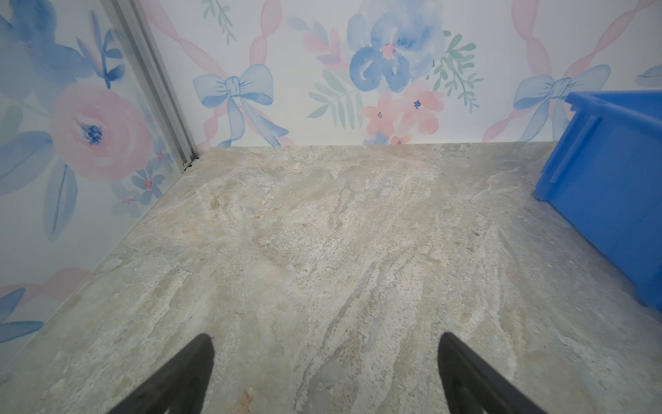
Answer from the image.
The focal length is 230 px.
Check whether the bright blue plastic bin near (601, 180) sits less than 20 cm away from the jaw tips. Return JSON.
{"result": false}
